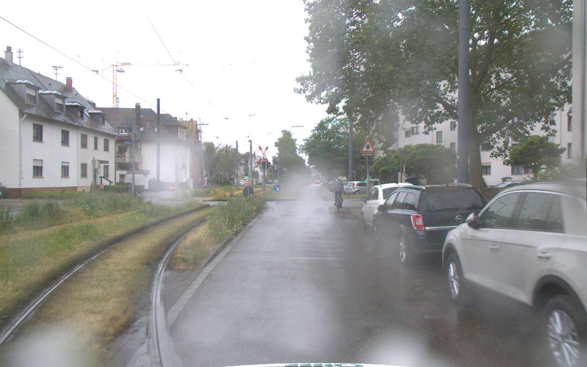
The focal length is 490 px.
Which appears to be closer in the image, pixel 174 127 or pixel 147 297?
pixel 147 297

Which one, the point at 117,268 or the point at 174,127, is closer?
the point at 117,268

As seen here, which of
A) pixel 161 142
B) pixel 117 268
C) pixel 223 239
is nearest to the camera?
pixel 117 268

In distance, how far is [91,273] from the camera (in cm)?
783

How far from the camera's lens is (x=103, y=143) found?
5386 cm

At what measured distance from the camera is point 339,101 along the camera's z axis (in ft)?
95.1

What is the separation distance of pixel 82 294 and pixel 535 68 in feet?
86.0

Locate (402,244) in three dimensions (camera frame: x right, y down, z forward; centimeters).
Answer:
(208, 122, 983)

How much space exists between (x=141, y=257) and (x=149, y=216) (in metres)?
9.16

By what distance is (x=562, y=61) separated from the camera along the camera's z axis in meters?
26.2

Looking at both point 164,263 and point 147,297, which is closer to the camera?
point 147,297

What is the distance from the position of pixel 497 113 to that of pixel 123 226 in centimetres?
2075

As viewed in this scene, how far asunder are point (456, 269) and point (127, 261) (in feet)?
18.5

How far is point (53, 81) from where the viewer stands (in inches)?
2057

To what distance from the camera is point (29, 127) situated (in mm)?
39009

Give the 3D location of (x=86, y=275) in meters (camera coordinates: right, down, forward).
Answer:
(-3.24, 1.38, 7.55)

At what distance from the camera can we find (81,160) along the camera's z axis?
159ft

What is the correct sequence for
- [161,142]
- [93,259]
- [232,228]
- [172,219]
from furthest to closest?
[161,142] > [172,219] > [232,228] > [93,259]

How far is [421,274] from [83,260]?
632cm

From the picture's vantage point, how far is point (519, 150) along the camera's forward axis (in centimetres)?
4176

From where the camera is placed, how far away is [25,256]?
8.53m

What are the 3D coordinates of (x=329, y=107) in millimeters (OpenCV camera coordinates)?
(1856, -4084, 29137)

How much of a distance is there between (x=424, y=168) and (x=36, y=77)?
3851 cm
